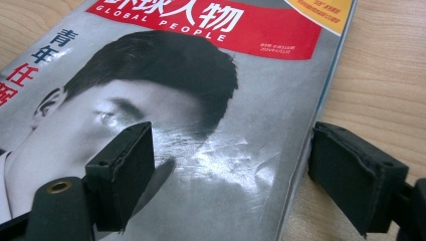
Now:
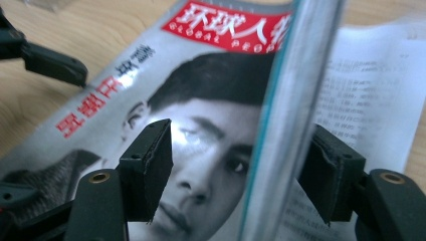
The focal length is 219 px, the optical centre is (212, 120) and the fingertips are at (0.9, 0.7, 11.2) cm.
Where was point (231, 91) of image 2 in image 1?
[154, 72]
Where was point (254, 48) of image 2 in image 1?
[181, 27]
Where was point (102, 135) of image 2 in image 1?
[10, 126]
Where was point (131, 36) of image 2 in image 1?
[54, 20]
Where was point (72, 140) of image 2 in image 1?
out of view
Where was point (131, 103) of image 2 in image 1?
[46, 90]
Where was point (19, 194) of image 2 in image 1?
out of view
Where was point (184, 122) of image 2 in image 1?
[101, 104]
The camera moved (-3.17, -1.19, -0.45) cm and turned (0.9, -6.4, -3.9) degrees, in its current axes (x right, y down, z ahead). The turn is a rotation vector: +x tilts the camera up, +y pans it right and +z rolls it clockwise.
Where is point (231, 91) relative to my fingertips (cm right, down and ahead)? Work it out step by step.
Same point in image 1: (154, 72)
Lens distortion: small
Without the rotation = (154, 72) rotated by (-0.9, 6.4, 3.9) degrees = (183, 74)
Shift in x = 183 - 231 = -48 px
Pixels from centre = 183 - 212 = -29 px
Depth = (focal length * move right - pixels from centre * move ahead) / shift = (219 * (-3.17) - (-29) * (-0.45)) / (-48) = (-694.23 - 13.05) / (-48) = -707.28 / (-48) = 14.7 cm
Right of the camera = (x - centre x) * depth / focal length = (231 - 212) * 14.7 / 219 = 1.3 cm
Down from the camera = (y - centre y) * depth / focal length = (91 - 120) * 14.7 / 219 = -1.9 cm
Offset = (right, down, depth) - fingertips = (1.3, -1.9, 14.7) - (0.9, 0.7, 11.2) = (0.4, -2.6, 3.5) cm
Between the fingers? no
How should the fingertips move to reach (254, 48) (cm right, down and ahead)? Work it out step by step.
Same point in image 1: (181, 27)
Lens distortion: small
Without the rotation = (181, 27) rotated by (-0.9, 6.4, 3.9) degrees = (212, 31)
Shift in x = 212 - 254 = -42 px
Pixels from centre = 212 - 212 = 0 px
Depth = (focal length * move right - pixels from centre * move ahead) / shift = (219 * (-3.17) - 0 * (-0.45)) / (-42) = (-694.23 - 0) / (-42) = -694.23 / (-42) = 16.5 cm
Right of the camera = (x - centre x) * depth / focal length = (254 - 212) * 16.5 / 219 = 3.2 cm
Down from the camera = (y - centre y) * depth / focal length = (48 - 120) * 16.5 / 219 = -5.4 cm
Offset = (right, down, depth) - fingertips = (3.2, -5.4, 16.5) - (0.9, 0.7, 11.2) = (2.3, -6.1, 5.3) cm
Between the fingers? no
